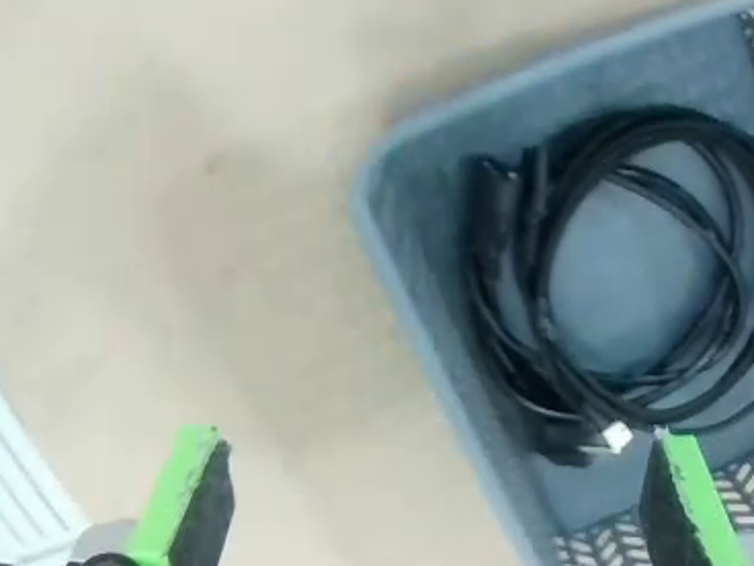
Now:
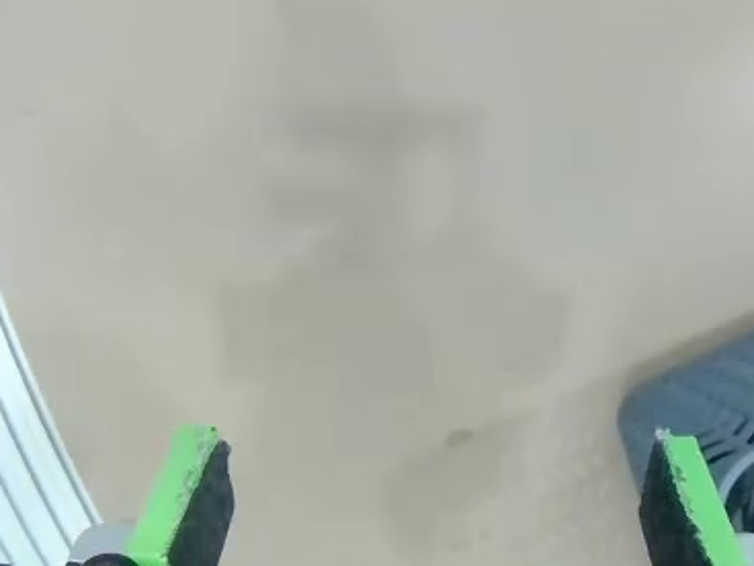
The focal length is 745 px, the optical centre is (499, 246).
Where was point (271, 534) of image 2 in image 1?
[57, 268]
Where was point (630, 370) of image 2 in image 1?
[385, 91]
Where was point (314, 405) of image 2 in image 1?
[81, 137]
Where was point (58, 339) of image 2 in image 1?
out of view
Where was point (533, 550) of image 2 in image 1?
[301, 285]
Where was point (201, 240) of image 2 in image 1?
out of view
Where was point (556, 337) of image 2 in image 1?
[302, 57]
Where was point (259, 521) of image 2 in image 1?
[46, 256]
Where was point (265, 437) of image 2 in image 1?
[44, 173]
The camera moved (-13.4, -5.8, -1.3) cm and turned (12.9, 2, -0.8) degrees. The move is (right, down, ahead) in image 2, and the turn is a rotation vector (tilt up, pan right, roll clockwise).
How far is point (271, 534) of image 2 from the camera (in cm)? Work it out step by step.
Match in image 1: (57, 268)
Lens distortion: too large to triangulate
Estimated depth ≈ 34.2 cm
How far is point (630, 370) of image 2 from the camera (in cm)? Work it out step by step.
Match in image 1: (385, 91)
Lens distortion: small
Corrected for the turn = (385, 91) rotated by (-12.9, -2, 0.8) degrees = (362, 259)
Disparity in x = 362 − 630 = -268 px
Pixels from centre = 362 − 499 = -137 px
Depth = (focal length × move right − pixels from centre × move ahead) ÷ disparity = (745 × (-13.4) − (-137) × (-1.3)) ÷ (-268) = (-9983 − 178.1) ÷ (-268) = -10161.1 ÷ (-268) = 37.9 cm
